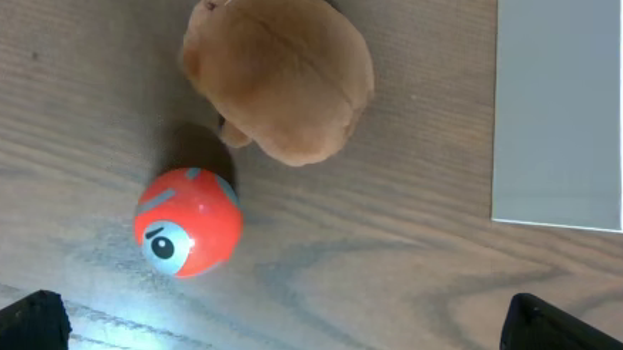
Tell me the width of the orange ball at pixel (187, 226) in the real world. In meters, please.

0.055 m

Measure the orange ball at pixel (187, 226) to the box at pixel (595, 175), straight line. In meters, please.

0.210 m

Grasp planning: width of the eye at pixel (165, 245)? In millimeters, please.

24 mm

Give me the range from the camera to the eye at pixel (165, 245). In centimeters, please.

22.9 cm

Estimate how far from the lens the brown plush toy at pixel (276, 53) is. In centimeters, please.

22.3 cm

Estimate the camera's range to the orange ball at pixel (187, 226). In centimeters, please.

22.8 cm

